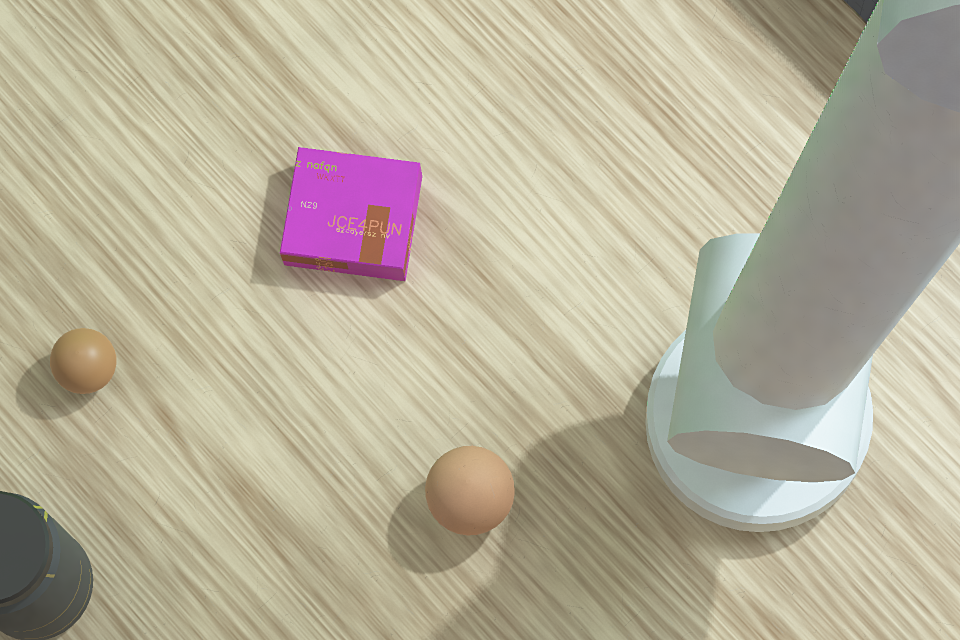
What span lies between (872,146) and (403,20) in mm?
742

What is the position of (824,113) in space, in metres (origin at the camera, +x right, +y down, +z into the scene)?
(0.148, -0.088, 1.084)

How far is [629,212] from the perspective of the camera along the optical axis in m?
1.678

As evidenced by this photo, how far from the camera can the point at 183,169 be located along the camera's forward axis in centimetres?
169.7

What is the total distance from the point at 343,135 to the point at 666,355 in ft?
0.885

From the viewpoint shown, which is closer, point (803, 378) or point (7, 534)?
point (803, 378)

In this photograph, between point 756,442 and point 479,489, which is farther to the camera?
point 479,489

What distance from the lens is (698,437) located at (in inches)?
56.87

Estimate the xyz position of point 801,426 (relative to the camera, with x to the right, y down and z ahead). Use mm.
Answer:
(180, 60, 1415)

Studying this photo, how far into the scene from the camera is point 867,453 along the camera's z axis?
5.346 ft

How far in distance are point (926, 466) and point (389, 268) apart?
36.9cm

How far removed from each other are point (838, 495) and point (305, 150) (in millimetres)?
413

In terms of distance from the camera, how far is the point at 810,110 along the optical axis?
1693 millimetres

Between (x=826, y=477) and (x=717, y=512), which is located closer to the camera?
(x=826, y=477)

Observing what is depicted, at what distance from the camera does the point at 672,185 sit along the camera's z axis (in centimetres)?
168.2

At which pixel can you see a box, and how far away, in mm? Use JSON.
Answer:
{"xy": [351, 214], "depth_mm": 1653}

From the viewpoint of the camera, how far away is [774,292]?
125.6 centimetres

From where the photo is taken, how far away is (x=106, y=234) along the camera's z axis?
5.533 ft
